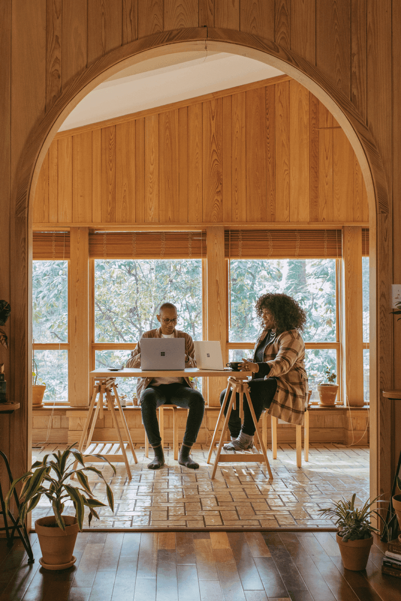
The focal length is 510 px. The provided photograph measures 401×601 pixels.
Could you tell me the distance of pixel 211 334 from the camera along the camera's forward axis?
16.3ft

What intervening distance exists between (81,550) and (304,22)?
305 centimetres

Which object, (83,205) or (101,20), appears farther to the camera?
(83,205)

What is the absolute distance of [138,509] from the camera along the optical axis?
122 inches

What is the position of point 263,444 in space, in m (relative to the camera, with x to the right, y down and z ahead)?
(0.47, 1.07, 3.79)

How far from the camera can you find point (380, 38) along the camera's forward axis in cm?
287

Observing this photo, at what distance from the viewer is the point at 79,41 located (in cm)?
281

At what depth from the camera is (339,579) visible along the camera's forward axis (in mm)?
2217

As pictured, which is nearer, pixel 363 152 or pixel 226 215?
pixel 363 152

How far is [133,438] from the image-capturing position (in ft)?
16.3

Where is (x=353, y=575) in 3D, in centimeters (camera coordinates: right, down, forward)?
(68, 123, 226)

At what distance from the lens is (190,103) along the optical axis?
16.0ft

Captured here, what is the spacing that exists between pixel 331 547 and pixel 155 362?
1.86 meters

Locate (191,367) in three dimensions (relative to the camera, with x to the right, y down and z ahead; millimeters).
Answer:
(-80, 569, 4332)

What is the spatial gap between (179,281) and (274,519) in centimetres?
269

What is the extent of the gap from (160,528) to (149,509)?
13.3 inches

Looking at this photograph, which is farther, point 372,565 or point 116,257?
point 116,257

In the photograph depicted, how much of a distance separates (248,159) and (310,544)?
11.5 feet

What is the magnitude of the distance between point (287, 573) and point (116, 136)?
4.02 m

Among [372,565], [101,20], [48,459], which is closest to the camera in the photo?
[372,565]

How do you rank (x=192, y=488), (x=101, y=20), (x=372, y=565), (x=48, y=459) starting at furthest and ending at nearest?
(x=48, y=459) → (x=192, y=488) → (x=101, y=20) → (x=372, y=565)

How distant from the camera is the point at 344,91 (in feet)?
9.38

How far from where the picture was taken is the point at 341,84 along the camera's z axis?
9.37ft
